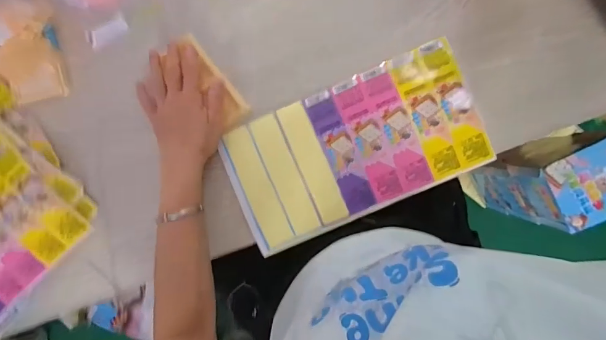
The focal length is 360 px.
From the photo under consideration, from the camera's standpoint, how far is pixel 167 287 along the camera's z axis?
0.409 metres

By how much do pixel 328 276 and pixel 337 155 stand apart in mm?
158

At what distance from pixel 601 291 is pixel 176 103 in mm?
458

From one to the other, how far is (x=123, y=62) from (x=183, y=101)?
0.525 feet

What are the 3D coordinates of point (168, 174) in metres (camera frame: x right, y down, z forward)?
(-0.164, 0.005, 0.438)

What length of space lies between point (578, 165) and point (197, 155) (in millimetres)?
711

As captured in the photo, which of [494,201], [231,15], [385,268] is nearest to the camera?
[385,268]

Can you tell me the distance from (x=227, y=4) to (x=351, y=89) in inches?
8.37

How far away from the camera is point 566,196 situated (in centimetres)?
70.4

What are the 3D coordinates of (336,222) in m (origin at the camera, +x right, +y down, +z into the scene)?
(0.046, 0.071, 0.486)

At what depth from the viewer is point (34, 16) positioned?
0.457 meters

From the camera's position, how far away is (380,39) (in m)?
0.500

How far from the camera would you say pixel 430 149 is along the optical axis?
47.2 centimetres

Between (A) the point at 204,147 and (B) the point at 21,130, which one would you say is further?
(B) the point at 21,130

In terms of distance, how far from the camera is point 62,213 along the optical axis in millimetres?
497

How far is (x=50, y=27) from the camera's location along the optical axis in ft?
1.560

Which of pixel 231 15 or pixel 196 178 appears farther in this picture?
pixel 231 15

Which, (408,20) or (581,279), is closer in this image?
(581,279)

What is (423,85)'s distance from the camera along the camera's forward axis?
467 mm

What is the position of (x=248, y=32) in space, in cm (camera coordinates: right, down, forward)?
(-7.8, -19.8, 51.4)

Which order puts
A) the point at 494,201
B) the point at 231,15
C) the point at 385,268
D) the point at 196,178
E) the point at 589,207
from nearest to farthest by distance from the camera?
the point at 385,268
the point at 196,178
the point at 231,15
the point at 589,207
the point at 494,201

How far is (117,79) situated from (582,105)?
2.147 feet

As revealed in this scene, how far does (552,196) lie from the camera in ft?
2.334
